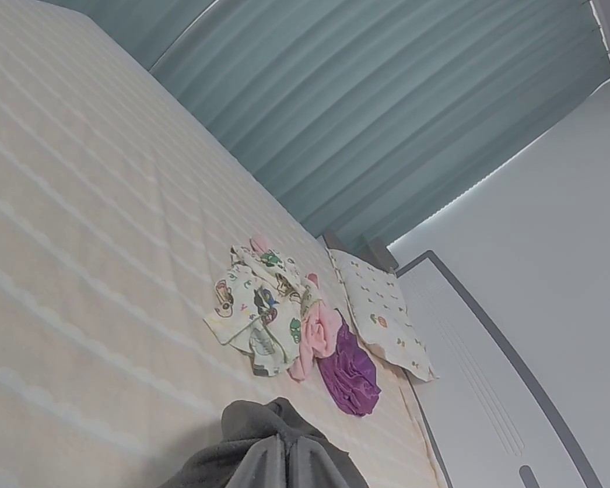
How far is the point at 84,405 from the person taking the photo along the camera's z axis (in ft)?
0.650

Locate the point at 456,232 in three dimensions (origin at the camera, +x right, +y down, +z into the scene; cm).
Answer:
(86.8, -8.4, 165.8)

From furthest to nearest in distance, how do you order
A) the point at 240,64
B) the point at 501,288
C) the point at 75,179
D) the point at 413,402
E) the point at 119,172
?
the point at 240,64, the point at 501,288, the point at 413,402, the point at 119,172, the point at 75,179

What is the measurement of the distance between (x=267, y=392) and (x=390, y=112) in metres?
1.608

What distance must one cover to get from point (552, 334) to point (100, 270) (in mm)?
1351

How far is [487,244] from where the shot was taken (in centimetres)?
144.6

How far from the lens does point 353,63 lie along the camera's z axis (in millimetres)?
1467

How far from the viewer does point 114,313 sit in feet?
0.965

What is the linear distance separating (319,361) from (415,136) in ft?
4.901

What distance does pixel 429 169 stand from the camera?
1.788m

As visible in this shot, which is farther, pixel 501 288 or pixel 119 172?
pixel 501 288

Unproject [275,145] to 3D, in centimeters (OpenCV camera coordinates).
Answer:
(-15.5, -53.9, 162.9)

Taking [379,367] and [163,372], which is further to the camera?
[379,367]

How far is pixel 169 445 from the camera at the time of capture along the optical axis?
0.784ft

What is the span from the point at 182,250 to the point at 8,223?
0.280 meters

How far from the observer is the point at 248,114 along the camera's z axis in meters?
1.538

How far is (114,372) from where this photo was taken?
0.246 m

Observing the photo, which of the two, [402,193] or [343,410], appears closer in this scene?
[343,410]

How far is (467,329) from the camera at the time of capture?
117.3cm

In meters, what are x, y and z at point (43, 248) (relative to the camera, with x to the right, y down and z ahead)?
(-0.283, -0.005, 0.262)

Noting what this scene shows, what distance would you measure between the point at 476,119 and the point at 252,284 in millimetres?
1803

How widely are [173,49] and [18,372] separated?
5.422 ft

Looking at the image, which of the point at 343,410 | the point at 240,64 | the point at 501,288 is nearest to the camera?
the point at 343,410
